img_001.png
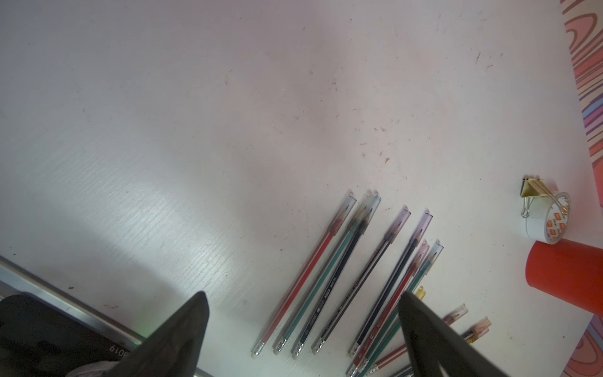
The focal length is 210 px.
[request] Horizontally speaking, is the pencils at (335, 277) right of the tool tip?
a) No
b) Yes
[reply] b)
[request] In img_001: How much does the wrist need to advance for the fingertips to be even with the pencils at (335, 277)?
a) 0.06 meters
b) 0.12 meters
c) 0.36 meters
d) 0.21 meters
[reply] b)
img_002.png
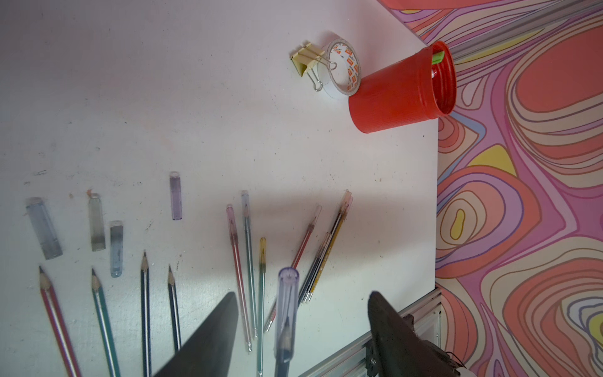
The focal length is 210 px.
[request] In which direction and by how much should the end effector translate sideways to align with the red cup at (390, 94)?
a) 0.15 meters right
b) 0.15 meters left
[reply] a)
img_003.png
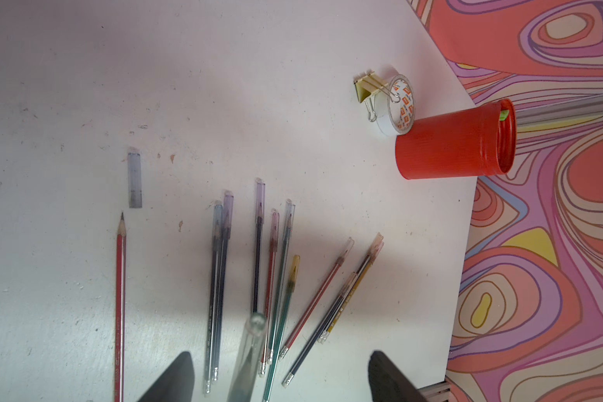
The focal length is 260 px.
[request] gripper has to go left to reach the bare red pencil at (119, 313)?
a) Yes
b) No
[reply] a)
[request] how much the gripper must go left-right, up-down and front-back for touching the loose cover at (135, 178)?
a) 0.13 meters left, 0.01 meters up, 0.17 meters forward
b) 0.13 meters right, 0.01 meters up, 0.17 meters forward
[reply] a)
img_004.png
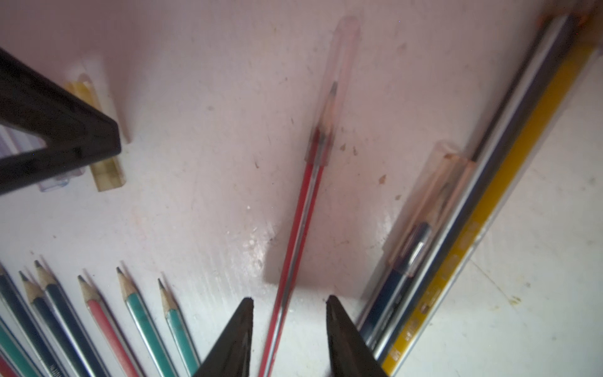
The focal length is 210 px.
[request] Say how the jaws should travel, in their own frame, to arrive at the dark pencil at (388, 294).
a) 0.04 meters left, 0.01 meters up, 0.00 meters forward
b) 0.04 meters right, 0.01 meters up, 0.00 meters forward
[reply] b)
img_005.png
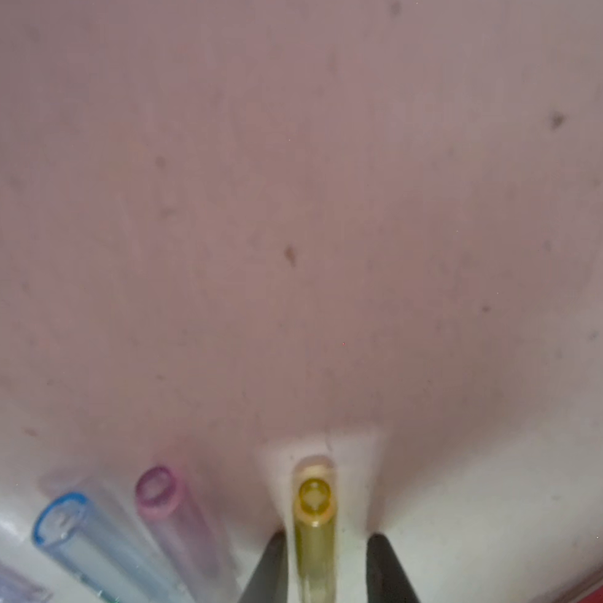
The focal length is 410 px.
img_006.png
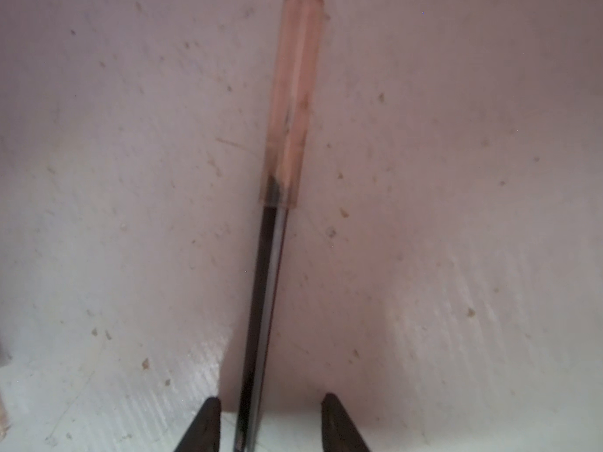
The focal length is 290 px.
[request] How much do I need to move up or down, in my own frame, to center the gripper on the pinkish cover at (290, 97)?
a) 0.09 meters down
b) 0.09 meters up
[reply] b)
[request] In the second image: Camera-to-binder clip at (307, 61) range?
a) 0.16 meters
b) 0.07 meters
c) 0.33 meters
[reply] c)
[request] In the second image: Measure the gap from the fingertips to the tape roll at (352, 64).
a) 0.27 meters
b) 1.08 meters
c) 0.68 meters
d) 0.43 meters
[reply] d)
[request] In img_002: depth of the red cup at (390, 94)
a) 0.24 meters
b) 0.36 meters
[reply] b)
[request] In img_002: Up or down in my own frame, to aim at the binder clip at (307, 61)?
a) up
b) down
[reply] a)
